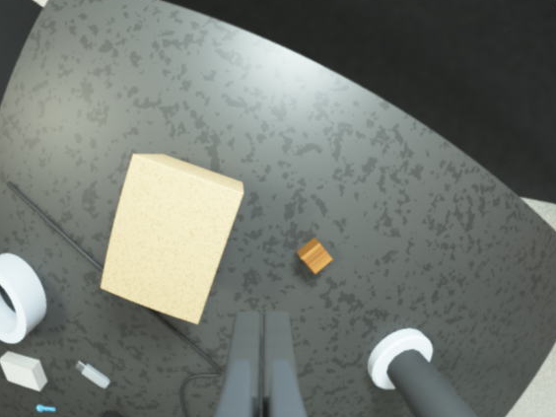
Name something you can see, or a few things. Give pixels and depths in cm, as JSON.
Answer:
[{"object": "block", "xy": [24, 371], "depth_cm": 27.5}, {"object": "bolt", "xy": [45, 408], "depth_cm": 30.7}, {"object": "box", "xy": [170, 235], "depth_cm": 20.6}, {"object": "plug", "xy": [93, 374], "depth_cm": 30.3}, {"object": "cube", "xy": [314, 255], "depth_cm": 29.2}]

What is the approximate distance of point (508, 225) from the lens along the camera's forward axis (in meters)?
0.350

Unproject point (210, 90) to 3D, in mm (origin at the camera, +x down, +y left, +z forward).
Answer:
(-114, 65, 276)

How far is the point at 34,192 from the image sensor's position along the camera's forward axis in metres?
0.267

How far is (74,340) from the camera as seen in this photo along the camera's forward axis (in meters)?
0.301

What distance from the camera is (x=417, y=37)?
0.336m

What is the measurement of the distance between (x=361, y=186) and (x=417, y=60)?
0.250 metres

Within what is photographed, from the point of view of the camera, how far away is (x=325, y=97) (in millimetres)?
290

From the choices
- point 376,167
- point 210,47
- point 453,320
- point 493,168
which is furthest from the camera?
point 493,168

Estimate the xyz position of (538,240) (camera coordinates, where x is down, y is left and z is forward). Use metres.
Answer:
(0.055, -0.421, 0.366)

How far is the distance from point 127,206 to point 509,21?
0.394 metres

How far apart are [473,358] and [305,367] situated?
0.961 feet

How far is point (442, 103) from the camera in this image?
0.484m

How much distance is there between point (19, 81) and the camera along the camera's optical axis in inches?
9.48

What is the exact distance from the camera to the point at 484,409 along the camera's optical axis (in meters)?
0.429

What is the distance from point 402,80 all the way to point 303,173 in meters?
0.332

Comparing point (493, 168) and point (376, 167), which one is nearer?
point (376, 167)

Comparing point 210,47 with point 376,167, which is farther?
point 376,167
